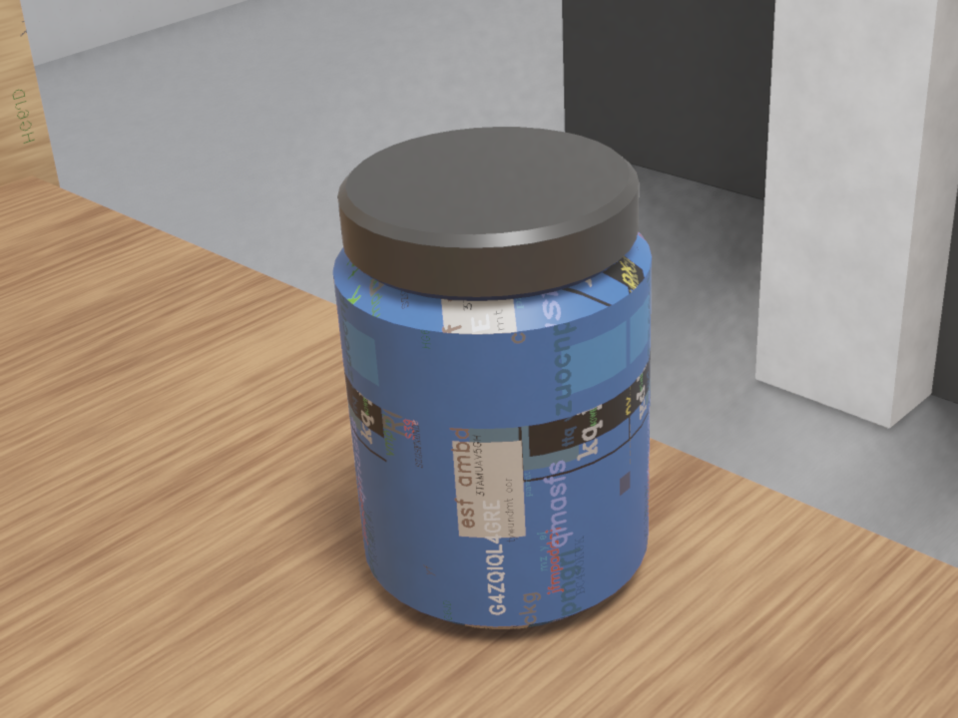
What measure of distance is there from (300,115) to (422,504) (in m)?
2.644

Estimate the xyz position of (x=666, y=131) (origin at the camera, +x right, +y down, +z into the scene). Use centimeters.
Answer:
(33.1, -40.3, 245.0)

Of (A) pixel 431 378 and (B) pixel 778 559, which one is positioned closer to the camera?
(A) pixel 431 378

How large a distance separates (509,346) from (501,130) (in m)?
0.068

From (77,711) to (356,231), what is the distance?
0.126 metres

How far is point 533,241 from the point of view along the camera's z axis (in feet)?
0.909

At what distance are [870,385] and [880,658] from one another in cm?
145.8

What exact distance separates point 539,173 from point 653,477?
112 millimetres

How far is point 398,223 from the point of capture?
0.931 feet

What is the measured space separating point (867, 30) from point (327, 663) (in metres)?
1.366

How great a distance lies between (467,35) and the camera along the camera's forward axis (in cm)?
331.4

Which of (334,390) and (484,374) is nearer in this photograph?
(484,374)

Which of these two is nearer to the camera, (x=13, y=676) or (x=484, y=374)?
(x=484, y=374)

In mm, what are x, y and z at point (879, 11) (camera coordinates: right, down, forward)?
(437, -380, 1511)

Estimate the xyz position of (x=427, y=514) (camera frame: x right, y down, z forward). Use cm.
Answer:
(-1.2, 3.5, 31.0)

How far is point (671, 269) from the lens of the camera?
2151mm

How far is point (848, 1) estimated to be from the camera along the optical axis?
1.532 meters

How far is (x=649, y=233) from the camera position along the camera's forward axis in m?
2.272

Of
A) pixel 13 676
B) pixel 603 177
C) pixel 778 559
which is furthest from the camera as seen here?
pixel 778 559

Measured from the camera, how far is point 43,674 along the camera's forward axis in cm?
32.3

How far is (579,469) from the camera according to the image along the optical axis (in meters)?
0.304

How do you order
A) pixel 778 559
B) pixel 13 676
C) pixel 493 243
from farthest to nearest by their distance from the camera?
pixel 778 559
pixel 13 676
pixel 493 243

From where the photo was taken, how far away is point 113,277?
0.511m
